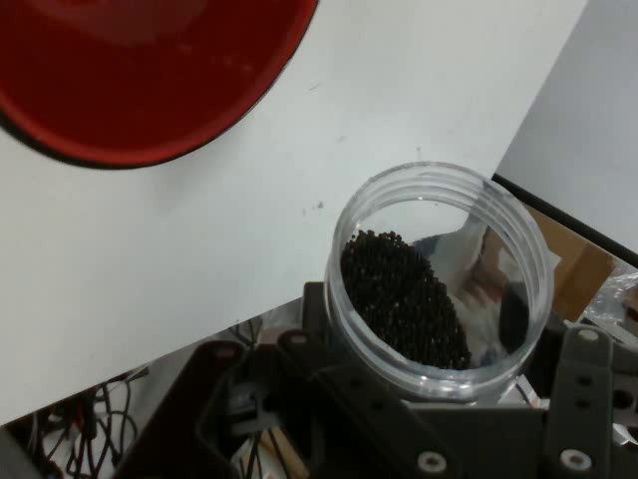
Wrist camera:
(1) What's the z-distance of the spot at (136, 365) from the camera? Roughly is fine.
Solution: 42 centimeters
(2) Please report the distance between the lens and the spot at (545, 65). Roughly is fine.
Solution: 72 centimeters
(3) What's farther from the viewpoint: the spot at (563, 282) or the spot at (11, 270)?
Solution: the spot at (563, 282)
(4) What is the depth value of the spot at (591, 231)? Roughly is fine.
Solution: 90 centimeters
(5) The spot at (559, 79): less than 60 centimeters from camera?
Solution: no
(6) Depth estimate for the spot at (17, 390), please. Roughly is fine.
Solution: 34 centimeters
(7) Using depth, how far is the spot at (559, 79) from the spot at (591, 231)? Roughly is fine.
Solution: 34 centimeters
